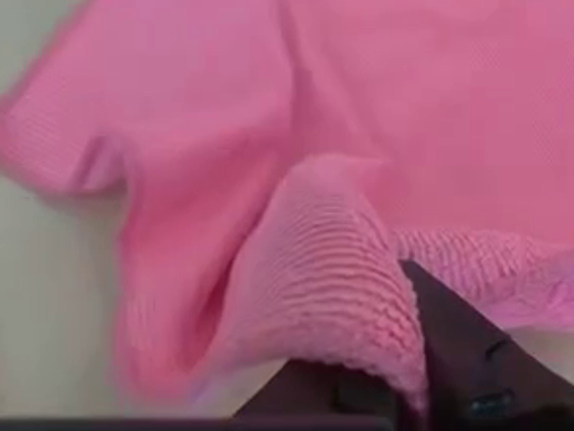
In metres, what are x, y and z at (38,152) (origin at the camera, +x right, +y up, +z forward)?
(-0.079, 0.020, 0.206)

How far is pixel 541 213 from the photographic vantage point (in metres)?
0.226

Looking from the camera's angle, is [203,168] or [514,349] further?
[203,168]

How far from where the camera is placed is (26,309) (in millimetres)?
199

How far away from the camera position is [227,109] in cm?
21.3

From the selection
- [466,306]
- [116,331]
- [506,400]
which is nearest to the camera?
[506,400]

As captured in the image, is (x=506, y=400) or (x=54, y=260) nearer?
(x=506, y=400)

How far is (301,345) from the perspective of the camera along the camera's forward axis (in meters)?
0.075

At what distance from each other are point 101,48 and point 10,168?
0.162 feet

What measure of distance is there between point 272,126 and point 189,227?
43 mm

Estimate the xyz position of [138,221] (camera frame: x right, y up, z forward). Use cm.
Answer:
(-4.5, -0.2, 19.8)

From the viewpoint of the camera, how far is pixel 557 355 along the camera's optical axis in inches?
8.56

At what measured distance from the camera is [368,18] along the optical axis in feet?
0.772

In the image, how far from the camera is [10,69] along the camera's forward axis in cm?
21.6

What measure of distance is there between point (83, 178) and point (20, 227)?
0.080ft

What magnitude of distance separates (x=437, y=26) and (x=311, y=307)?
0.183 m

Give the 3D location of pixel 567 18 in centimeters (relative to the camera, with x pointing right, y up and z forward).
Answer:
(11.3, 7.9, 24.8)

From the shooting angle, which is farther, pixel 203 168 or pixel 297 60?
pixel 297 60

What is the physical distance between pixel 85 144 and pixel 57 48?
3.7 centimetres

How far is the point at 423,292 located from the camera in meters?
0.092

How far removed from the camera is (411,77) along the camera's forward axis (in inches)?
9.14

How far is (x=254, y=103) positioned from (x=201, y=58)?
0.025m

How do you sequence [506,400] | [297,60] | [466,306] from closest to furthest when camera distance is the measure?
[506,400] < [466,306] < [297,60]
